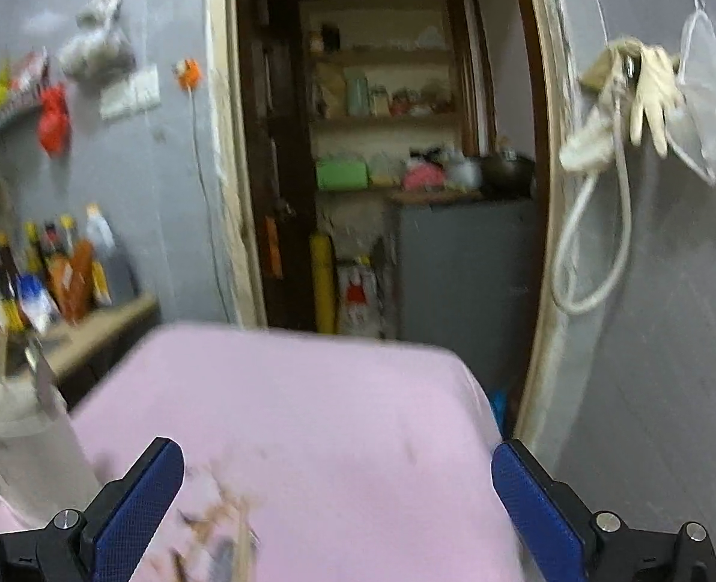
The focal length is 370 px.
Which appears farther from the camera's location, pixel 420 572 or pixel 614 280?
pixel 614 280

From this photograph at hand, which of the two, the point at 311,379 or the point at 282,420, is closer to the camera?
the point at 282,420

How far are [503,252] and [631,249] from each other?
0.51 m

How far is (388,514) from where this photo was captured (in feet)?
0.80

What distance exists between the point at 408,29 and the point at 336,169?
37.71 inches

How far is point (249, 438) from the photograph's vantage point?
0.33m

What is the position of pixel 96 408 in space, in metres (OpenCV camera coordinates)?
(-0.334, 0.141, 0.366)

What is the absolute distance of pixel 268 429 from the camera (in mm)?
345

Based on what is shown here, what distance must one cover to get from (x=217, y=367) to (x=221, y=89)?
1.895 ft

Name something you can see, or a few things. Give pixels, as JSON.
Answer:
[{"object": "basket", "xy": [20, 445]}]

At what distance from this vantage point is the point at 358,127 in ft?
6.24

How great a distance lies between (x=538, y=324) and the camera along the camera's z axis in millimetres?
817

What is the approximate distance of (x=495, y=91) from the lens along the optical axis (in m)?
1.47

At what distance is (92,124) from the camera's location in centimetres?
66.3

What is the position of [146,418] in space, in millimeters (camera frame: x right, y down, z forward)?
(-244, 142, 356)

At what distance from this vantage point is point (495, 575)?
0.591 feet

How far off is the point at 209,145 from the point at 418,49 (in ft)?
4.92

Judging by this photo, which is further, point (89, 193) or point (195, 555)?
point (89, 193)
